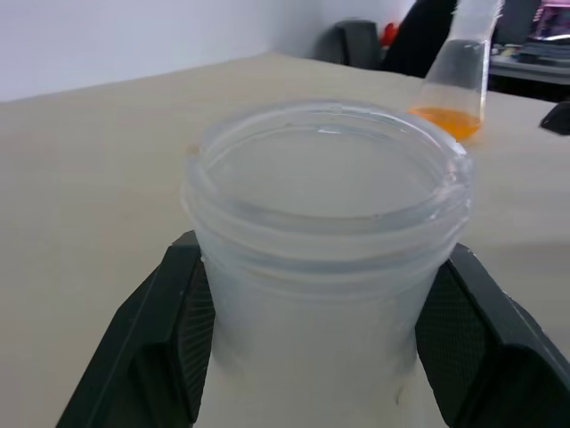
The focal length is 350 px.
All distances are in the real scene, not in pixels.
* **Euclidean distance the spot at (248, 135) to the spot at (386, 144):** 32 mm
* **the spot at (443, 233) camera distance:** 65 mm
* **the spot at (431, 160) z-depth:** 74 mm
